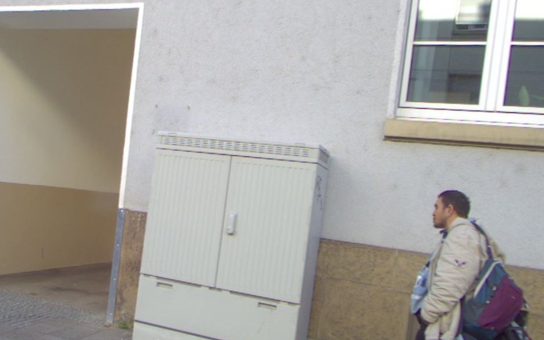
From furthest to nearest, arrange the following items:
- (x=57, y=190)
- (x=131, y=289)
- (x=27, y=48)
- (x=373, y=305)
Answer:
1. (x=57, y=190)
2. (x=27, y=48)
3. (x=131, y=289)
4. (x=373, y=305)

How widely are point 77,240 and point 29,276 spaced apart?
1525mm

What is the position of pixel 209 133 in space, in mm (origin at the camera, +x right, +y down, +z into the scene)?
(-595, -325, 5367)

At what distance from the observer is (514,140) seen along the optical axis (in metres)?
4.68

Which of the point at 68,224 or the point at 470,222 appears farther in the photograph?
the point at 68,224

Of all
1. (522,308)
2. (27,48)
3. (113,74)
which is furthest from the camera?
(113,74)

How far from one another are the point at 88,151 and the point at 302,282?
18.7ft

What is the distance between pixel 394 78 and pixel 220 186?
65.8 inches

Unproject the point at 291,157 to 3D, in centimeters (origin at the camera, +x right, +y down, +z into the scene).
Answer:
(14, -9, 457)

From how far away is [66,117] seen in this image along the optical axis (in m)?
8.37

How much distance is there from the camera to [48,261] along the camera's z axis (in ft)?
26.8

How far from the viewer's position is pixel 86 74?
347 inches

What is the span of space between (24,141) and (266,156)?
436cm

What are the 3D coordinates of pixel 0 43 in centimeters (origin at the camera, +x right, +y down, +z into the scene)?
(-341, -154, 688)

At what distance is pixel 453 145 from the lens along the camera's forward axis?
4.83 m

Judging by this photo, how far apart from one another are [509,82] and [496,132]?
0.50 meters

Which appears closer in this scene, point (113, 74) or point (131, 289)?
point (131, 289)

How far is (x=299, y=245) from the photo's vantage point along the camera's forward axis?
4501mm

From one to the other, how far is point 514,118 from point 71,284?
5469 millimetres

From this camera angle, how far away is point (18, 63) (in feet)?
23.6

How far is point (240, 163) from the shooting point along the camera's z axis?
4692 millimetres

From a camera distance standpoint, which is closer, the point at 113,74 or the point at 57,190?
the point at 57,190

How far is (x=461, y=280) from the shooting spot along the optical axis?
356cm
